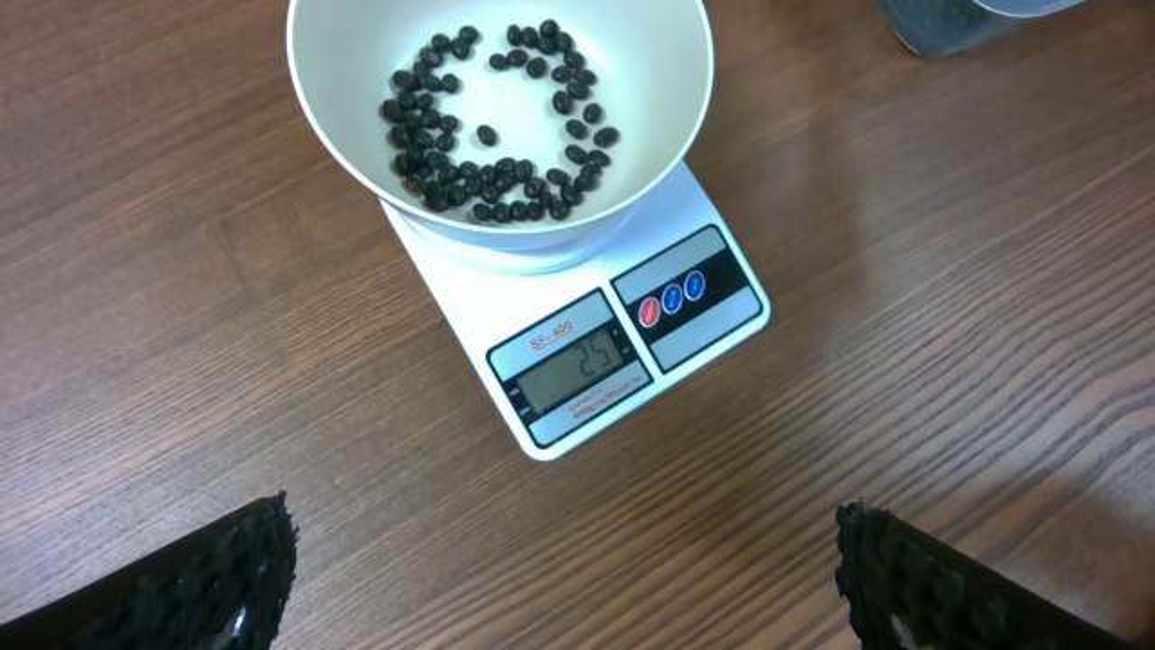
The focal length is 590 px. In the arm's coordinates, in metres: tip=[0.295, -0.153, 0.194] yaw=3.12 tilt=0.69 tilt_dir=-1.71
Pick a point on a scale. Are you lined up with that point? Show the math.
Scale: pixel (591, 322)
Going straight down, the gripper lands at: (535, 486)
Offset right in the image ≈ 0.025 m
Offset up in the image ≈ 0.081 m
Image right, in the arm's axes = (cos(yaw), sin(yaw)) = (cos(3.12), sin(3.12)) = (-1.000, 0.022)
Image up, in the arm's axes = (-sin(yaw), cos(yaw)) = (-0.022, -1.000)
Move = offset right × image right + offset up × image up = 0.025 × (-1.000, 0.022) + 0.081 × (-0.022, -1.000) = (-0.027, -0.080) m
Goal = tip + move = (0.295, -0.153) + (-0.027, -0.080) = (0.268, -0.233) m
Distance to move = √((-0.027)² + (-0.080)²) = 0.084 m
Lined up (within 0.02 m)? 0.084 ≥ 0.02, so no
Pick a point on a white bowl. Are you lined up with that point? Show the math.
White bowl: pixel (643, 42)
Going straight down, the gripper lands at: (535, 486)
Offset right in the image ≈ 0.043 m
Offset up in the image ≈ 0.209 m
Image right, in the arm's axes = (cos(yaw), sin(yaw)) = (cos(3.12), sin(3.12)) = (-1.000, 0.022)
Image up, in the arm's axes = (-sin(yaw), cos(yaw)) = (-0.022, -1.000)
Move = offset right × image right + offset up × image up = 0.043 × (-1.000, 0.022) + 0.209 × (-0.022, -1.000) = (-0.048, -0.208) m
Goal = tip + move = (0.295, -0.153) + (-0.048, -0.208) = (0.247, -0.361) m
Distance to move = √((-0.048)² + (-0.208)²) = 0.213 m
Lined up (within 0.02 m)? 0.213 ≥ 0.02, so no
